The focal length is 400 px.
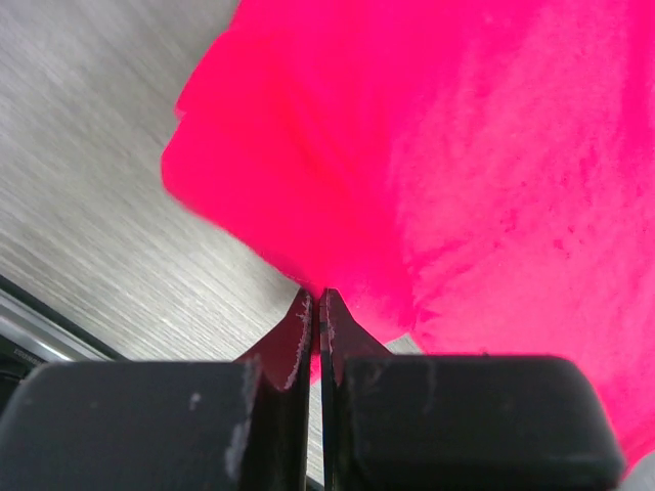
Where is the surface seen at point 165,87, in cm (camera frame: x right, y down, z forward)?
(-8.3, -8.2, 20.3)

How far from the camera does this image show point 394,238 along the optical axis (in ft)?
0.875

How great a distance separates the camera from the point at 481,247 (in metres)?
0.290

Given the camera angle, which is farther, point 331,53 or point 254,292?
point 254,292

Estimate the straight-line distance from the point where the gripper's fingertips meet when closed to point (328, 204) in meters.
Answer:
0.097

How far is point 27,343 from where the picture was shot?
238mm

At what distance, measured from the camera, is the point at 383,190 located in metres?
0.251

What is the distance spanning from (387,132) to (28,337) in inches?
9.68

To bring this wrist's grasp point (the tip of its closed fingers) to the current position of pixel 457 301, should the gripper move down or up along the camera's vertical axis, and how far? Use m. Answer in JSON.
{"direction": "down", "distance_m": 0.023}

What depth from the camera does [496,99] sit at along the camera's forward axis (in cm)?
24.8

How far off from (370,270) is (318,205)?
2.25 inches

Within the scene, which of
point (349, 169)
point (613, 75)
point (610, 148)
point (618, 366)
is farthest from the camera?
point (618, 366)

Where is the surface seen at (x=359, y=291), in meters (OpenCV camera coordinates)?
(0.020, 0.027, 0.255)

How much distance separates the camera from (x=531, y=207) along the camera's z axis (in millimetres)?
287

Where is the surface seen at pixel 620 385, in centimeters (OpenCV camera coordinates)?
(30.1, 14.2, 40.9)

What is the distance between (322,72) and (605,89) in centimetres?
19.4

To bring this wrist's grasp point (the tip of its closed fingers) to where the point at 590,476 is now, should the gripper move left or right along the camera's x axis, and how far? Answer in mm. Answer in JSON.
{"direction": "right", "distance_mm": 23}

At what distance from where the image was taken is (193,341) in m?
0.267

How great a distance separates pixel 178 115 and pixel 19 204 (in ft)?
0.313

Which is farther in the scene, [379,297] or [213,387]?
[379,297]

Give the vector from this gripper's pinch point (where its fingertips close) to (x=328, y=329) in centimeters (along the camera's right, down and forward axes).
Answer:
(0.3, 0.3, -4.7)

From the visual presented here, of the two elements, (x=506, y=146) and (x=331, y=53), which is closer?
(x=331, y=53)

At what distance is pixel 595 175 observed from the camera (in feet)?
0.951

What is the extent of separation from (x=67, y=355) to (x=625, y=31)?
1.328ft

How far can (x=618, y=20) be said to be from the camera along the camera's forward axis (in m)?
0.246

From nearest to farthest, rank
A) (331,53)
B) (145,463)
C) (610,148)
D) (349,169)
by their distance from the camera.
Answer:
(145,463) → (331,53) → (349,169) → (610,148)

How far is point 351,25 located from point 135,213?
0.155m
